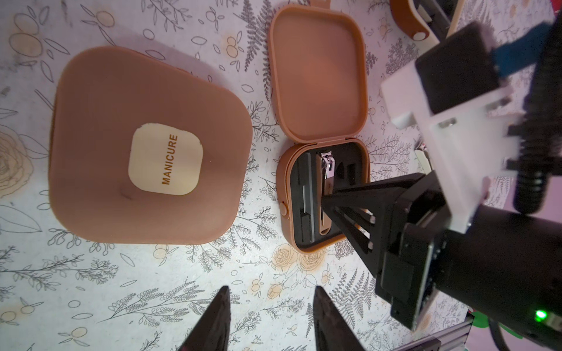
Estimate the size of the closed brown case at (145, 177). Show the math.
Actual span ~ 10.3 cm
Opposite edges: (137, 243), (161, 62)
Span in the image = sqrt((161 - 137)**2 + (243 - 62)**2) = 183 px
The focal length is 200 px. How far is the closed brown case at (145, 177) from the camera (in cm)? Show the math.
Distance = focal length * actual span / span in the image = 200 * 10.3 / 183 = 11.3 cm
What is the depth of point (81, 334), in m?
0.14
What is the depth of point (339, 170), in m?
0.21
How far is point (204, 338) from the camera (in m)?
0.06
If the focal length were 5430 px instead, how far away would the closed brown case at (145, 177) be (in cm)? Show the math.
Distance = focal length * actual span / span in the image = 5430 * 10.3 / 183 = 305.6 cm
